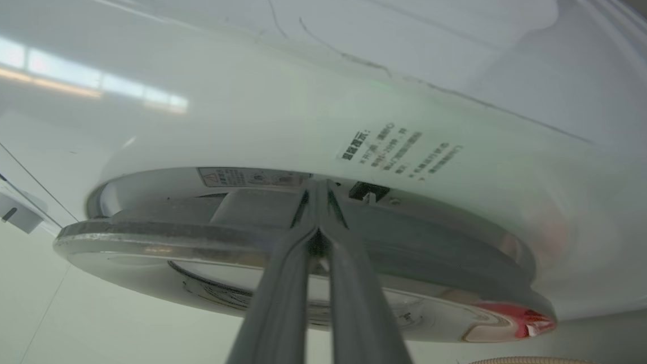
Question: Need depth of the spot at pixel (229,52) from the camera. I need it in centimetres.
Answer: About 9.0 centimetres from the camera.

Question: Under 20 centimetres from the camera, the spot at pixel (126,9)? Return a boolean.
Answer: True

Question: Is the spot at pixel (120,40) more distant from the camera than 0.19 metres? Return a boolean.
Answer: False

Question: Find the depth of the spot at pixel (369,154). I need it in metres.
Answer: Depth: 0.127 metres.

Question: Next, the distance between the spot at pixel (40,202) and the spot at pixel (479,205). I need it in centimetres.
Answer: Best guess: 32.8 centimetres.

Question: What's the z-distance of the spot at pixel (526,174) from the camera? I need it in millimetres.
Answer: 130 millimetres.

